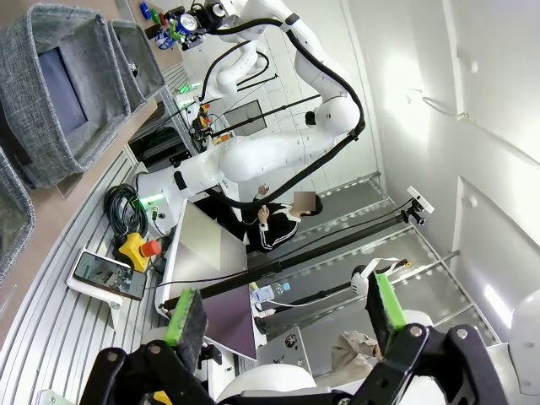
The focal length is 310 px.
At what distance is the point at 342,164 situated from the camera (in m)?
3.862

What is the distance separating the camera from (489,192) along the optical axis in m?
1.799

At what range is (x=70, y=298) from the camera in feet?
1.525

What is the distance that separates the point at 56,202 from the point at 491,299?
297.5cm

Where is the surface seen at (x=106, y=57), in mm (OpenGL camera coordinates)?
(-300, 273, -455)

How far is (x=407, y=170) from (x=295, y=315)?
6.411 feet

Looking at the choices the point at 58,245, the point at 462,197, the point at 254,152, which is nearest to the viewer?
the point at 58,245

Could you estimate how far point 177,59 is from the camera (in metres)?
2.251

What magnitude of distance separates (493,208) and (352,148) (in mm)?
2120

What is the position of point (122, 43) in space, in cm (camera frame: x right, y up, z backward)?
(-40.9, 45.3, -69.0)

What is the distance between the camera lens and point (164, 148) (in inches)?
92.85

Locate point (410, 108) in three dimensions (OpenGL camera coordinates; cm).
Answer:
(131.1, 92.2, -254.6)

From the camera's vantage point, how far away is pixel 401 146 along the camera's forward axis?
120.78 inches

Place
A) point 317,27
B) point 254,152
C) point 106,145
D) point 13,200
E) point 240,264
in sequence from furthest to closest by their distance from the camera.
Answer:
point 317,27 → point 240,264 → point 254,152 → point 106,145 → point 13,200

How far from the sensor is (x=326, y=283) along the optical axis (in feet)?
10.362

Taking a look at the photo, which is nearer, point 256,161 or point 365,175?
point 256,161

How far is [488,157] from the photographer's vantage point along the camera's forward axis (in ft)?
5.541

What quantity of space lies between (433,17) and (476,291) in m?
2.395

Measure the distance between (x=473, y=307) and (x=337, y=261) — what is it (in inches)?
62.05

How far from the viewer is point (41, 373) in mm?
317

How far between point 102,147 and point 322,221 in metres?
3.548

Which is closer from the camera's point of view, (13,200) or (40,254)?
(13,200)

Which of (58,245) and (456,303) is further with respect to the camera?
(456,303)
